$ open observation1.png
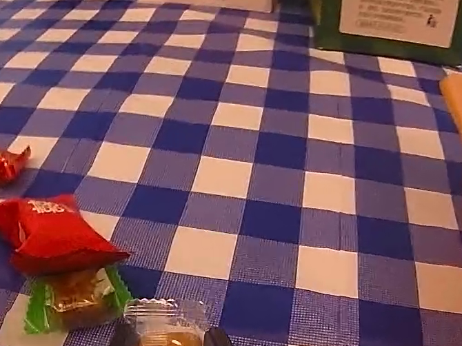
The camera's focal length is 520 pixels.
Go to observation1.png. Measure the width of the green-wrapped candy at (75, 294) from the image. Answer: 2.2 centimeters.
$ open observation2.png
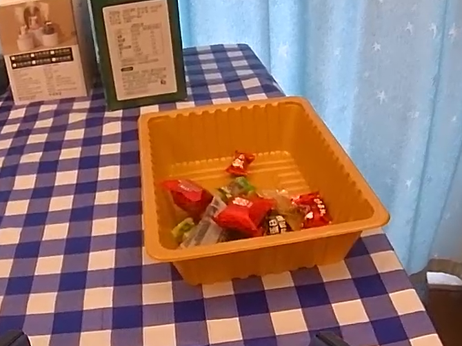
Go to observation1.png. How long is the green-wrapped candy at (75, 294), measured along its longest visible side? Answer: 4.1 centimeters.
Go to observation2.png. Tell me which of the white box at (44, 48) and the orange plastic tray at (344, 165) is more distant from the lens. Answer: The white box.
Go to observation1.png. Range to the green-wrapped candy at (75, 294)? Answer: 19.5 centimeters.
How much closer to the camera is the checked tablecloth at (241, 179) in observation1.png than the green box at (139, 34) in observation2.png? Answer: 46.4 centimeters.
